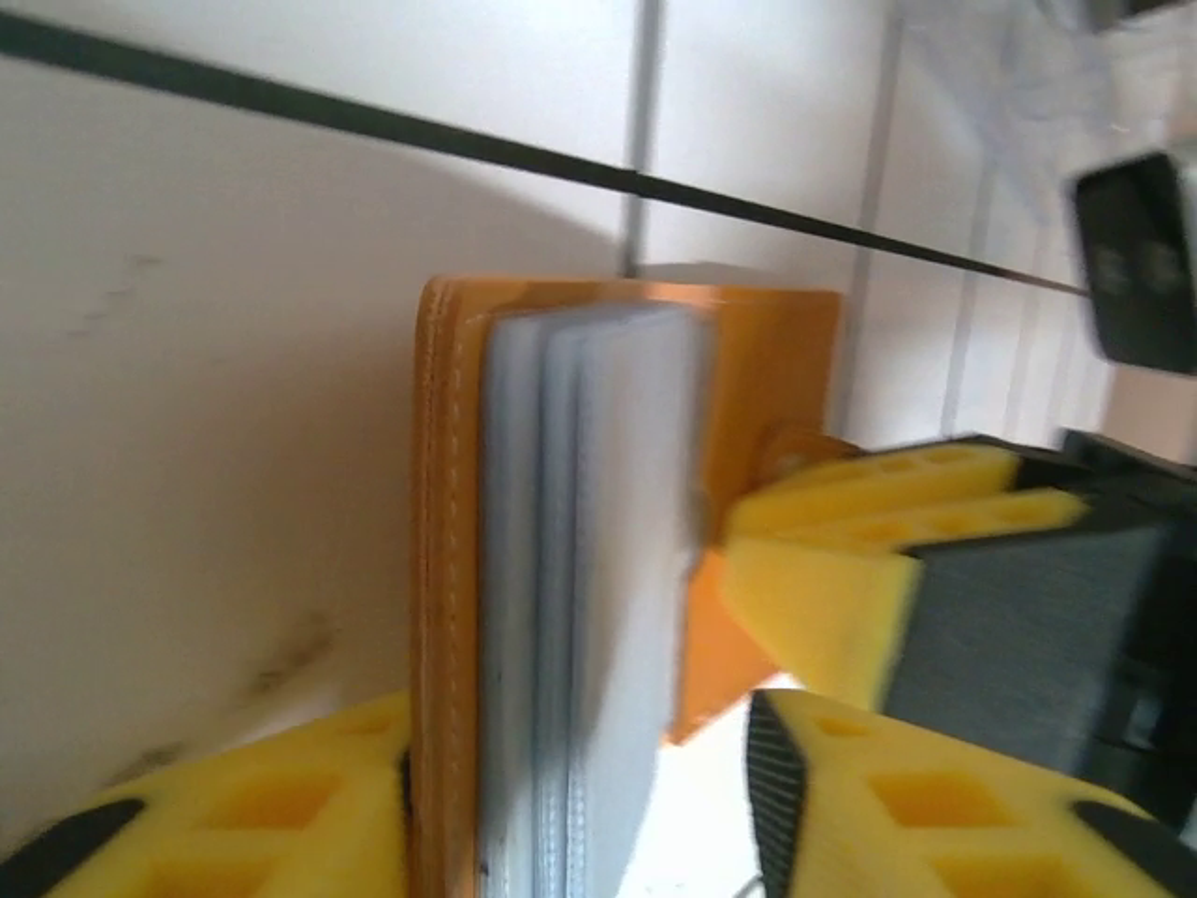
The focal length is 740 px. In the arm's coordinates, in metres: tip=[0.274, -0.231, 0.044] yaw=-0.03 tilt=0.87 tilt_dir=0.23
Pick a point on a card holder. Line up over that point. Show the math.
Card holder: at (771, 335)
Where the gripper would land: (428, 629)
Offset right in the image ≈ 0.089 m
Offset up in the image ≈ 0.040 m
Image right, in the arm's axes = (cos(yaw), sin(yaw)) = (cos(-0.03), sin(-0.03)) = (1.000, -0.030)
Image up, in the arm's axes = (-sin(yaw), cos(yaw)) = (0.030, 1.000)
Move = offset right × image right + offset up × image up = 0.089 × (1.000, -0.030) + 0.040 × (0.030, 1.000) = (0.090, 0.037) m
Target = tip + move = (0.274, -0.231) + (0.090, 0.037) = (0.364, -0.194) m
Distance to move = √(0.090² + 0.037²) = 0.097 m
Lined up before moving (within 0.02 m)? 0.097 ≥ 0.02, so no
